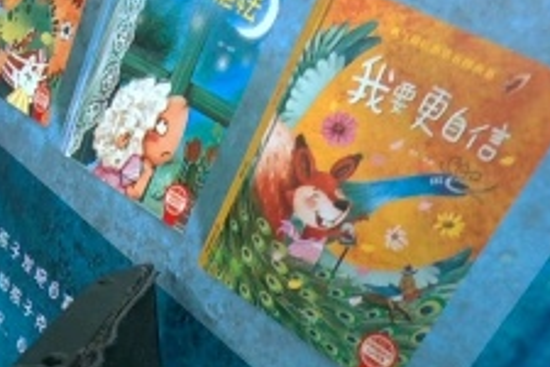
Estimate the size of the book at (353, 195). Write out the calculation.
Physical span ≈ 5.8 cm
Edge pixels: (275, 316), (461, 29)
Span in pixels = √((461 − 275)² + (316 − 29)²) = 342 px
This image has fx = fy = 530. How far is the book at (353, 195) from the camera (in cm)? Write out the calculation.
Distance from the camera = focal length × physical span / span in pixels = 530 × 5.8 / 342 = 9.0 cm
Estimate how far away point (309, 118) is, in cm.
9.5
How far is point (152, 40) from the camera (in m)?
0.115
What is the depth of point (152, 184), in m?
0.117
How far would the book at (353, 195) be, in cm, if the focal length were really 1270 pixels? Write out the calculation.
Distance from the camera = focal length × physical span / span in pixels = 1270 × 5.8 / 342 = 21.5 cm
